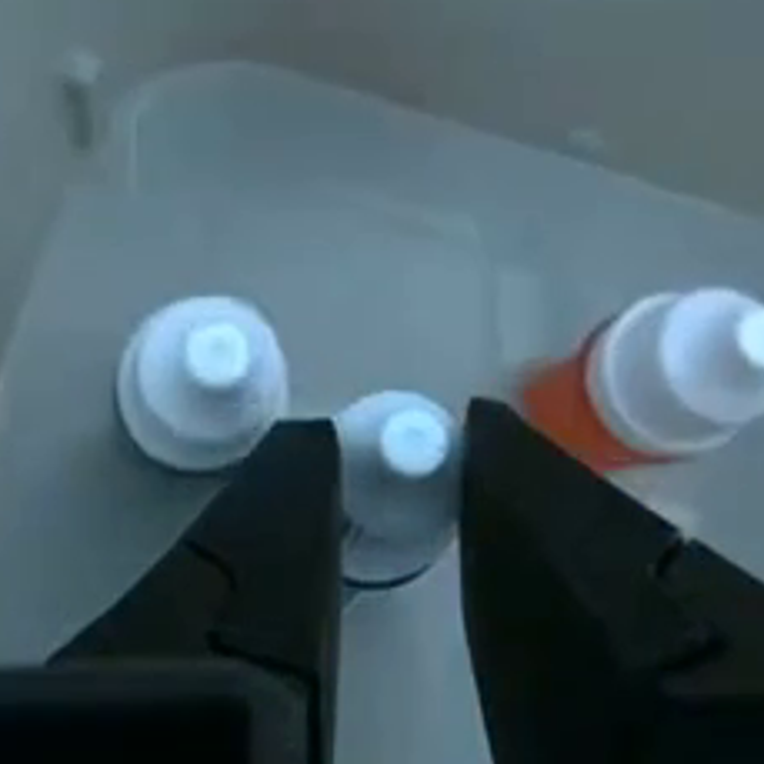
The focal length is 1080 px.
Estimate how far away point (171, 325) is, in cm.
11.3
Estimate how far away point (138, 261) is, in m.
0.139
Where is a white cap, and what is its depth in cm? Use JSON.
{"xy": [205, 385], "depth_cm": 10.5}
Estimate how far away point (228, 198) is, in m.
0.143
